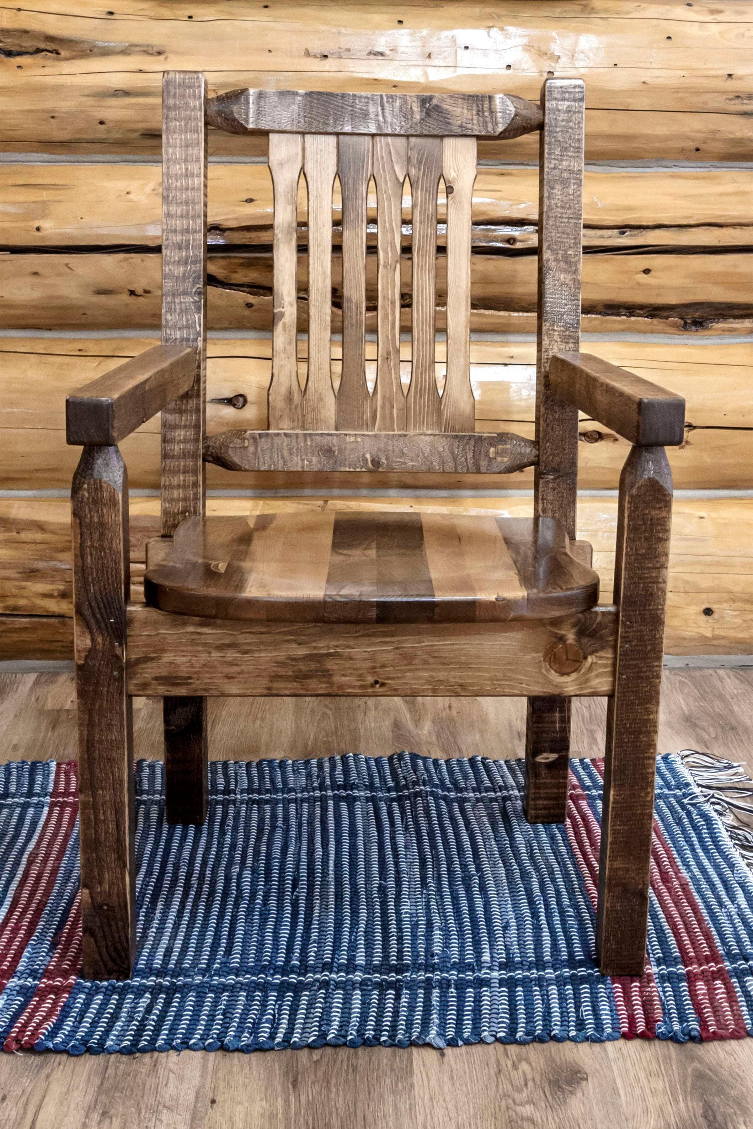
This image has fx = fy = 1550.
From the image, the width of the chair front leg at (103,712) is estimated at 0.05 meters.
From the image, the width of the wooden arm chair at (371,560) is estimated at 0.68 meters.
If the wooden seat plank at (371,569) and the wooden arm chair at (371,560) were placed side by side, the bigger would be the wooden arm chair.
The scene depth at the chair front leg at (103,712) is 1.70 meters.
Measured along its longest side, the chair front leg at (103,712) is about 0.59 meters.
